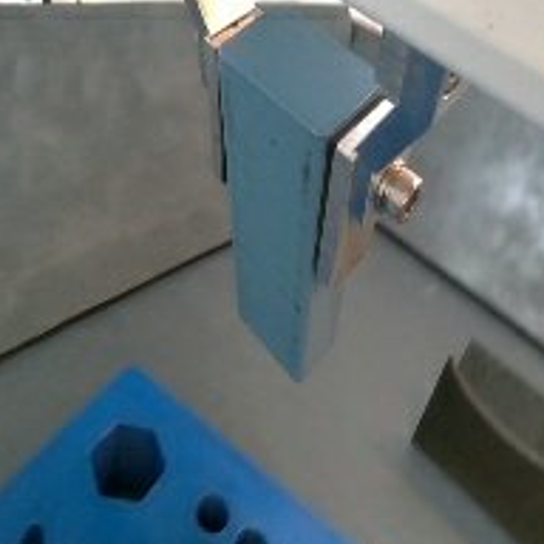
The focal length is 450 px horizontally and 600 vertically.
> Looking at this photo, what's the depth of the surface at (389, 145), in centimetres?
11.1 centimetres.
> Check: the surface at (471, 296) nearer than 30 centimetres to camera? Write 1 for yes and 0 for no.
0
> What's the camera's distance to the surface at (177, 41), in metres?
0.484 metres.
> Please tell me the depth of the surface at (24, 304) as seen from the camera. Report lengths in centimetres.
35.1 centimetres.
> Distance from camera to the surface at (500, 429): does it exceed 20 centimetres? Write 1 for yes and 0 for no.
1
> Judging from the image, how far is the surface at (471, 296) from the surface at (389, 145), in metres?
0.491 metres.
